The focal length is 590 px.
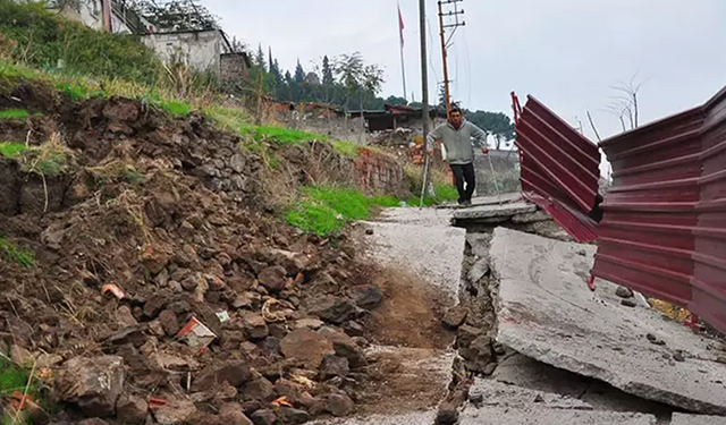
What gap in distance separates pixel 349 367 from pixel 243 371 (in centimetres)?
75

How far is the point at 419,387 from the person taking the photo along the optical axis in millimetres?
3170

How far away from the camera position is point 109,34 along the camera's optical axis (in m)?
14.9

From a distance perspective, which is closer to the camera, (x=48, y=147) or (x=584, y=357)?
(x=584, y=357)

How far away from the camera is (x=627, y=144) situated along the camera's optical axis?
9.97 feet

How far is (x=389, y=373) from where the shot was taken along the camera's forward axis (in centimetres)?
340

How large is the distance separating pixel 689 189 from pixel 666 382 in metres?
0.92

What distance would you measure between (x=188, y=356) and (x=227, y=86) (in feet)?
47.0

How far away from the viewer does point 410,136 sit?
23312 millimetres

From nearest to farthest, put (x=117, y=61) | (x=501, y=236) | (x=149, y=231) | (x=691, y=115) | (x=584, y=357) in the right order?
(x=691, y=115) < (x=584, y=357) < (x=149, y=231) < (x=501, y=236) < (x=117, y=61)

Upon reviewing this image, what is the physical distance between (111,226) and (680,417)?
3.21 meters

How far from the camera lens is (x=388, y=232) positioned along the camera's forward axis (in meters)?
6.14

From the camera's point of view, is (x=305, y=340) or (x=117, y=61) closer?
(x=305, y=340)

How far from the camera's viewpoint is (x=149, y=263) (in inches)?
141

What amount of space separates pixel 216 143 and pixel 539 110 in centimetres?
355

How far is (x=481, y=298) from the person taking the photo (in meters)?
4.81

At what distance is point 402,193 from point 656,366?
9.61m

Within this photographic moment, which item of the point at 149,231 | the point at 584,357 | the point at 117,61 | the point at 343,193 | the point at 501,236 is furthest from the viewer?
the point at 117,61

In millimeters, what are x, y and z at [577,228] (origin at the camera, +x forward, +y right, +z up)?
(5996, 2187, -162)

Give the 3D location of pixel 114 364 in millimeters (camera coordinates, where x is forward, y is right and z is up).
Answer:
(2428, -1026, -626)

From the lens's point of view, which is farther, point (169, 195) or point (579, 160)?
point (579, 160)

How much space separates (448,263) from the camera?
210 inches

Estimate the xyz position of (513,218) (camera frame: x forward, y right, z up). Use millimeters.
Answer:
(6746, 1720, -65)
